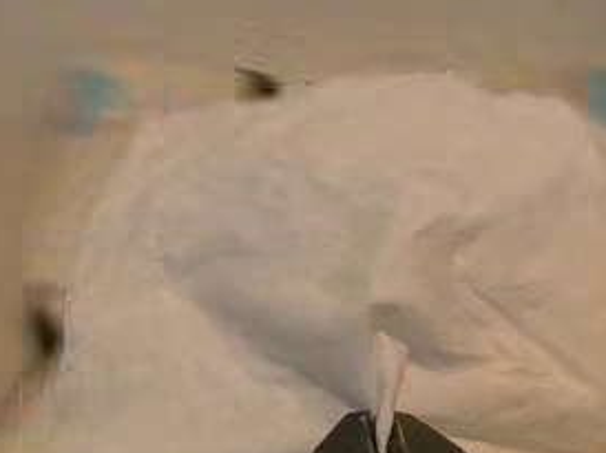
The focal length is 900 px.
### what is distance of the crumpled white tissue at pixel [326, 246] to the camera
~132 mm

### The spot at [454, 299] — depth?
~131 mm

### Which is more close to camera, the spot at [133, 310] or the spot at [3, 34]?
the spot at [133, 310]

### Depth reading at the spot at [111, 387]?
~134 mm

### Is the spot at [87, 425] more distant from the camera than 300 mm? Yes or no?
no

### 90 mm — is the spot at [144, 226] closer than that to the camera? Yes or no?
no

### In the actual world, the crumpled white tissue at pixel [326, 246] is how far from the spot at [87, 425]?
~44 mm

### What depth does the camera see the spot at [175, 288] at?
~144 mm

